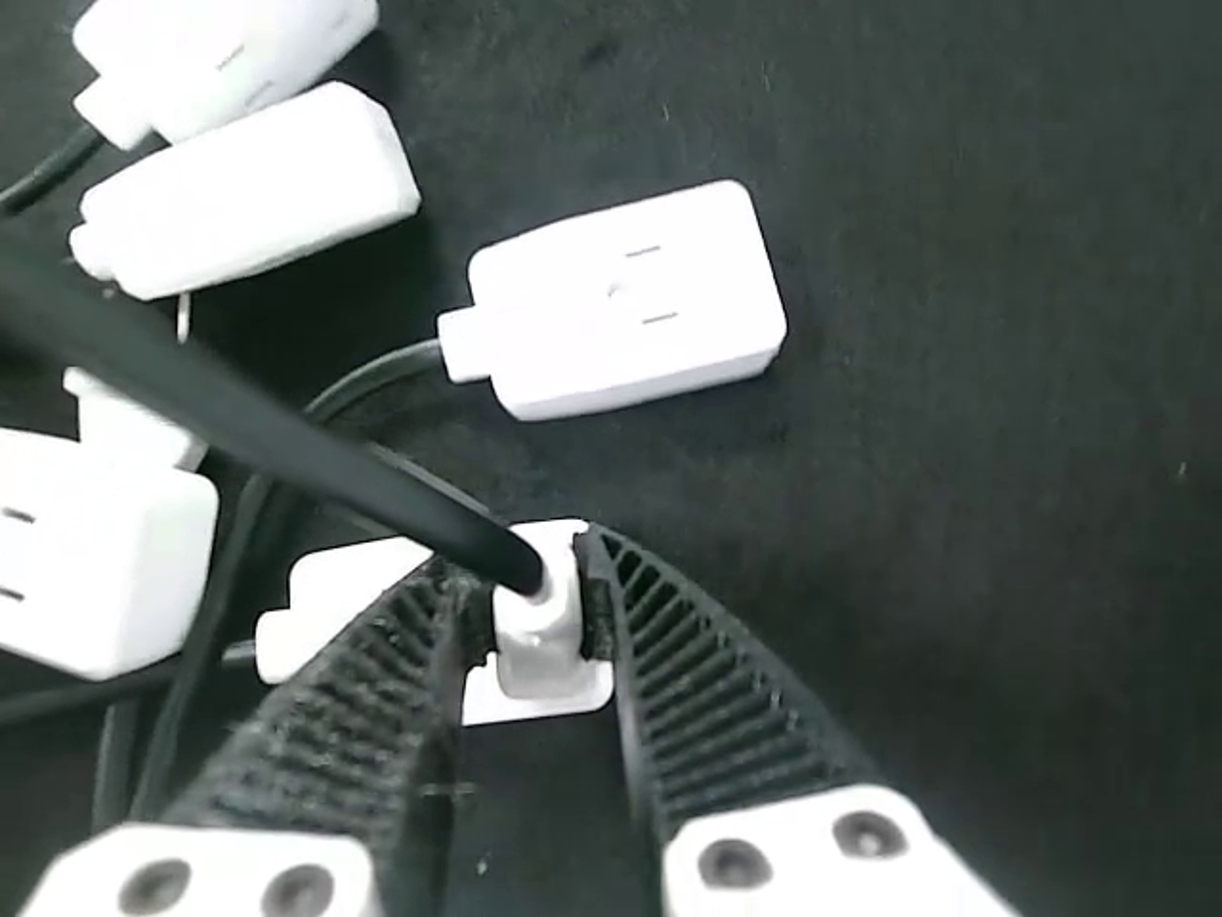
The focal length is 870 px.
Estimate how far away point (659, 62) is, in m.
0.170
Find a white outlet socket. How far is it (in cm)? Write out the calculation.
Pixel: (621, 298)
Opposite edges: (442, 352), (771, 269)
Size in the image = sqrt((771 - 442)^2 + (352 - 269)^2) = 339 px
True size ≈ 5.6 cm
Distance from the camera = focal length * true size / size in the image = 870 * 5.6 / 339 = 14.4 cm
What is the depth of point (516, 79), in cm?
17.0
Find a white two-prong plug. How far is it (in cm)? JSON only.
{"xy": [537, 648], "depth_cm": 12.0}
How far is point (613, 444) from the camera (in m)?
0.154
